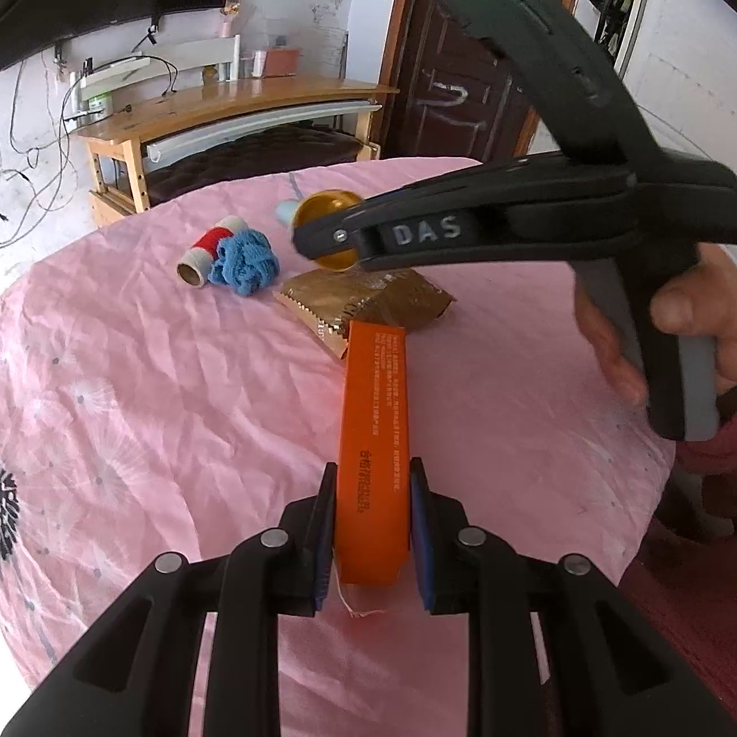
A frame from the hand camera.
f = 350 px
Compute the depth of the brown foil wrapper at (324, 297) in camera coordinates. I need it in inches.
6.4 in
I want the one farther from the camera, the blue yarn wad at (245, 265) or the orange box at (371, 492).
the blue yarn wad
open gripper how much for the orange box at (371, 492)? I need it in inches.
0.9 in
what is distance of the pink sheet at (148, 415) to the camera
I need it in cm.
12.8 cm
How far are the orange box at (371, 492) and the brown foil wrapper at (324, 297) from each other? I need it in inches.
4.0 in
